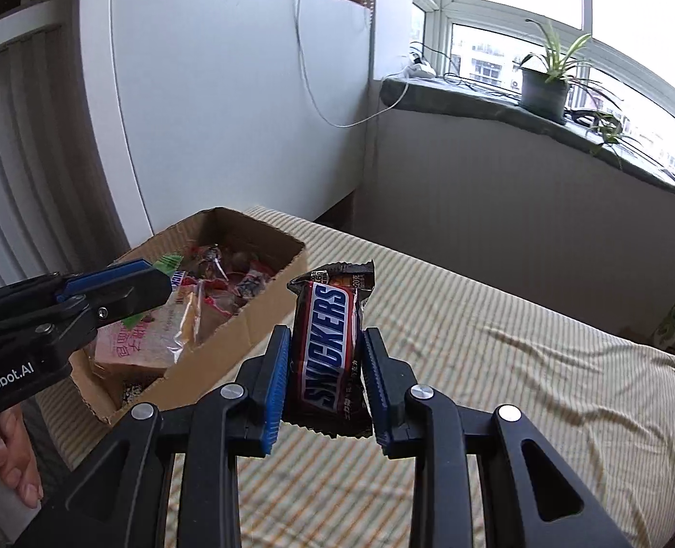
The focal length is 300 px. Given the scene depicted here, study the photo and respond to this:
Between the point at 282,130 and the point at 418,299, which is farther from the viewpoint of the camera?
the point at 282,130

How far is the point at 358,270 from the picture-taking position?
0.14 m

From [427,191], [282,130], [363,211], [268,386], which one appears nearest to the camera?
[268,386]

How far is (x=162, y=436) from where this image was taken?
0.06 metres

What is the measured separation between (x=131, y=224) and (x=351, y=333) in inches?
12.57

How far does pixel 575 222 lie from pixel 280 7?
771 millimetres

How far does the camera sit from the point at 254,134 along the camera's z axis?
42.4cm

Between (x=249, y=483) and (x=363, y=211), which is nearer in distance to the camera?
(x=249, y=483)

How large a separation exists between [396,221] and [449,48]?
0.96 m

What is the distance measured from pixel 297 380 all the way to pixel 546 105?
79.5cm

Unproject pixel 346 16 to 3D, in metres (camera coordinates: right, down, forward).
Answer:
(0.029, -0.548, 0.460)

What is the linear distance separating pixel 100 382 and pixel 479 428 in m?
0.32

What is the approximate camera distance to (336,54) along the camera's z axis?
0.50m

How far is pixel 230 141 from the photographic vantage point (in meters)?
0.39

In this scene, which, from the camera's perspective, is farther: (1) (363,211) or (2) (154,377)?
(1) (363,211)

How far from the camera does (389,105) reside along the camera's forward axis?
0.66 metres

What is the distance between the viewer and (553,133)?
1.576 feet

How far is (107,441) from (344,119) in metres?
0.71

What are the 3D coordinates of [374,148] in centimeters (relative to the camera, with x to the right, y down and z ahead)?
(10.4, -33.9, 75.8)

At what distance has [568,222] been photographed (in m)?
0.56

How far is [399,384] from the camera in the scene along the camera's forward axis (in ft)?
0.28

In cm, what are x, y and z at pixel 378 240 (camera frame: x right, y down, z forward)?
(12.7, -10.5, 92.3)

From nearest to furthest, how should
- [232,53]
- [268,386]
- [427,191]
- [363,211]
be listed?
[268,386] < [232,53] < [427,191] < [363,211]
